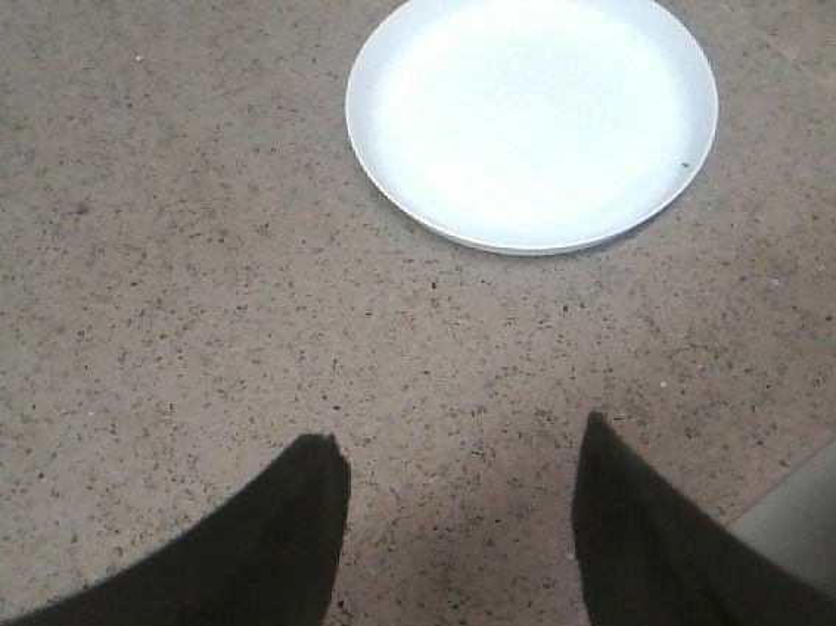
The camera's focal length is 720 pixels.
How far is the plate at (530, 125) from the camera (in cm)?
35.0
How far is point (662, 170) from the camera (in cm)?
35.2
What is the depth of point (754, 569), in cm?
8.0
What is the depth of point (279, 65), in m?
0.403
